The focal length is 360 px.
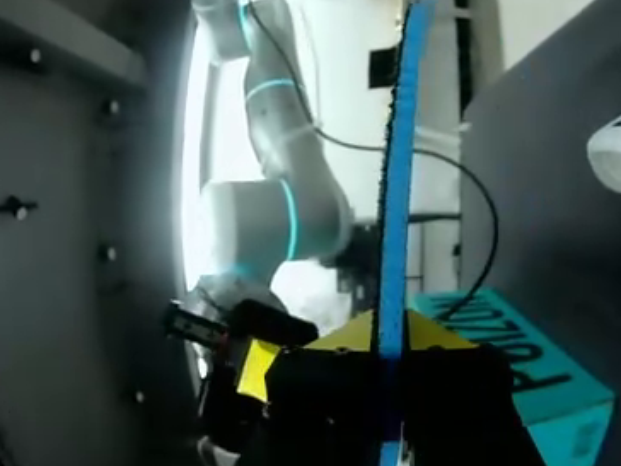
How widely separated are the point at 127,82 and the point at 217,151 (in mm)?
1083

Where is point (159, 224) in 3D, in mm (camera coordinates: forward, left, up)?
(3418, 1531, 37)

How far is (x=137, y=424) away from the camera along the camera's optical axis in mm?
2950

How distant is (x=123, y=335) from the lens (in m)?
3.027

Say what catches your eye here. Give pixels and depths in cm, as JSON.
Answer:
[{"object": "insole", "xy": [400, 152], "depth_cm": 9.4}]

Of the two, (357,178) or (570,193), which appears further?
(357,178)

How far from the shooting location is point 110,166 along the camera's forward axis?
288.0cm

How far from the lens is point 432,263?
10.044 ft

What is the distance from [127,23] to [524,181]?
355.0cm

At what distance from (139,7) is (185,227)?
2171 millimetres

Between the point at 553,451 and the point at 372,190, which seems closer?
the point at 553,451

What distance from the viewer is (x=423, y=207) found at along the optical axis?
300.2cm

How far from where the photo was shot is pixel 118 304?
2.996m

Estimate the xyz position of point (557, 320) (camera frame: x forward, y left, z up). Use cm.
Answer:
(36.0, -29.2, -12.0)

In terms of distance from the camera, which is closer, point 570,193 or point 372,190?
point 570,193

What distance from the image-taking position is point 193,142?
2943mm

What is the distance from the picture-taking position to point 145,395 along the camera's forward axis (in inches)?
127.70

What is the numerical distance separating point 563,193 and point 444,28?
10.499ft
